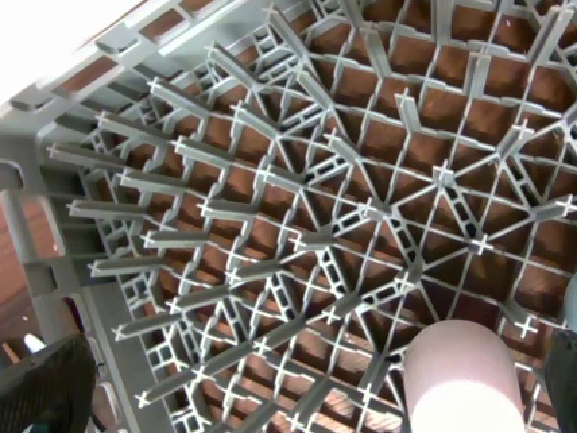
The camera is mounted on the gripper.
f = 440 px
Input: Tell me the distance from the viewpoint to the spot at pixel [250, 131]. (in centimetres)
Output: 40.6 cm from the camera.
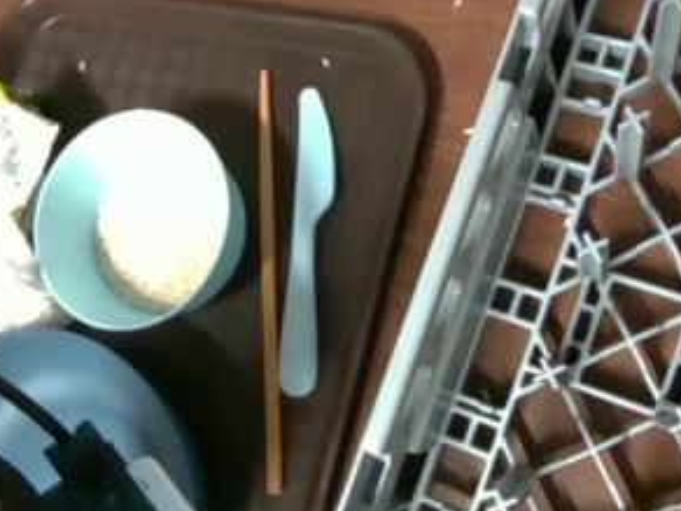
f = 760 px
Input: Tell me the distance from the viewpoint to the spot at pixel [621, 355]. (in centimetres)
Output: 35.3 cm from the camera.
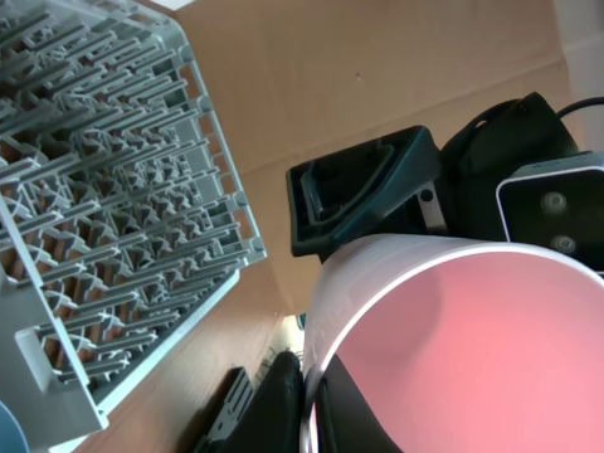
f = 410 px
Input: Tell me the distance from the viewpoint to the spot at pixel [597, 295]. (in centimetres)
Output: 9.0 cm from the camera.
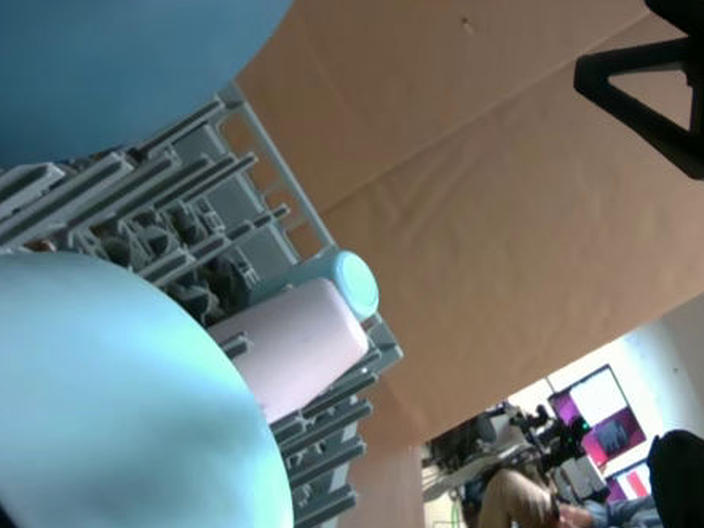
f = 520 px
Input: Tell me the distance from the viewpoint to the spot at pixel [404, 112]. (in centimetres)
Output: 69.5 cm from the camera.
